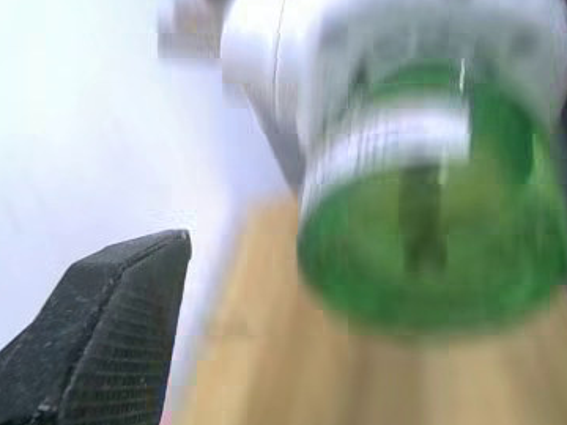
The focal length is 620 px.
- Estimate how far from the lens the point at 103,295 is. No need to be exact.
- about 76 mm
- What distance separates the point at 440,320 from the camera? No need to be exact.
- about 115 mm
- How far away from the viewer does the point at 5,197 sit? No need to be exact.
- about 382 mm
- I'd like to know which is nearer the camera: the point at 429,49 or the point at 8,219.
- the point at 429,49
